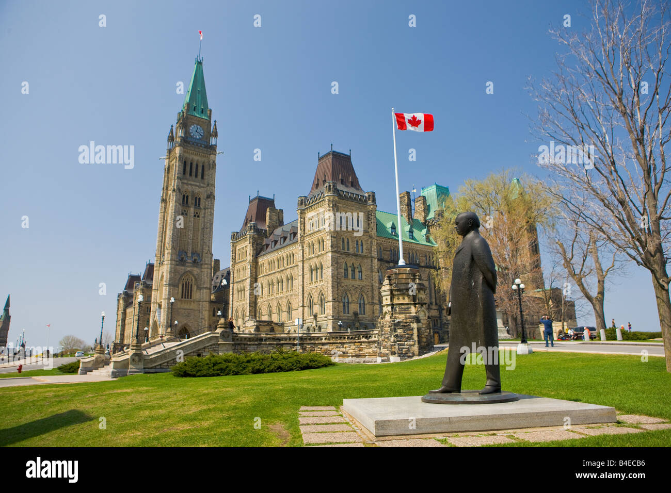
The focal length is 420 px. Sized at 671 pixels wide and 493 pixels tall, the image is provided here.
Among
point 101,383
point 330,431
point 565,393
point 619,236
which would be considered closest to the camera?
point 330,431

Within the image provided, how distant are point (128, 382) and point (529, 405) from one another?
16171 mm

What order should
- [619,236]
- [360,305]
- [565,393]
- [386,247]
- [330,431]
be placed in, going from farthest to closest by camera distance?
1. [386,247]
2. [360,305]
3. [619,236]
4. [565,393]
5. [330,431]

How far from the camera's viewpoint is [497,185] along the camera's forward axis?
34.7m

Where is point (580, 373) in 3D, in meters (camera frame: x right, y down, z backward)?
(7.49, 3.87, -12.78)

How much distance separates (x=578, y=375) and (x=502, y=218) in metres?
21.9

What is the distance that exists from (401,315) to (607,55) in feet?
56.6

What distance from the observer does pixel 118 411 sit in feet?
30.0

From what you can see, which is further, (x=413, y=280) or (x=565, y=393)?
(x=413, y=280)

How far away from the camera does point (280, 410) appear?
332 inches

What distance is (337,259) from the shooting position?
5200 centimetres

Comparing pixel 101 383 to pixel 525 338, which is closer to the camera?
pixel 101 383

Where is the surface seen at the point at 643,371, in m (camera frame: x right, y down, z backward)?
(8.94, 3.63, -12.13)

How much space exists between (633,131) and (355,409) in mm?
12032

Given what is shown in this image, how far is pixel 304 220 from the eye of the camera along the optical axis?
5666cm

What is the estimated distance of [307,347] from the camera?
3153cm

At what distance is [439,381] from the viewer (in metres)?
12.5

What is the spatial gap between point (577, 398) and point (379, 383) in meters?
5.61

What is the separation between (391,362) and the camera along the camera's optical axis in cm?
2520

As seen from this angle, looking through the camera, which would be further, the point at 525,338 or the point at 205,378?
the point at 525,338

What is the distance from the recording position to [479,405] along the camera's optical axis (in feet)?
21.5

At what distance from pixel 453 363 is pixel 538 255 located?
31523 millimetres

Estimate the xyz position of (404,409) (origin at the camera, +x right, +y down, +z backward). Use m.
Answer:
(1.06, 2.51, -6.44)
